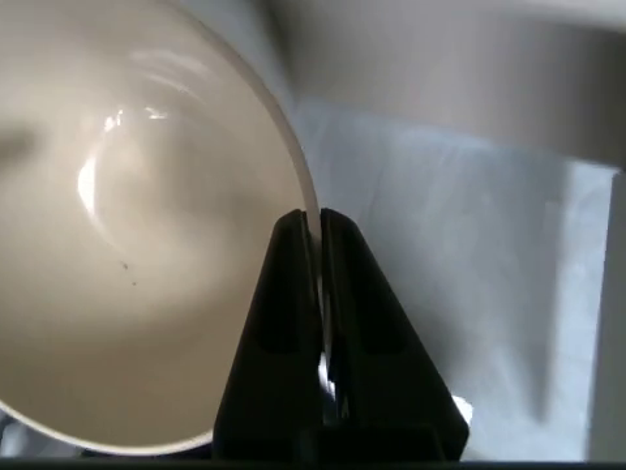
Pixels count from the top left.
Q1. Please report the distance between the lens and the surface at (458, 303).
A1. 0.643 metres

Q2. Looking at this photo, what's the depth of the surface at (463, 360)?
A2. 0.648 metres

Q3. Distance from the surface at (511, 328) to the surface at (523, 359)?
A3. 0.049 metres

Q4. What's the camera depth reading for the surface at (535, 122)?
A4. 0.516 metres

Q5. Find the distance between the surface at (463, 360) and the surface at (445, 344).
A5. 0.036 metres

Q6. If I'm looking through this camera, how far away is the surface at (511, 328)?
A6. 0.637 metres

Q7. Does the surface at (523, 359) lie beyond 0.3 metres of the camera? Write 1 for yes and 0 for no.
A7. 1

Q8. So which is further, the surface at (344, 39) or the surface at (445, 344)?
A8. The surface at (445, 344)

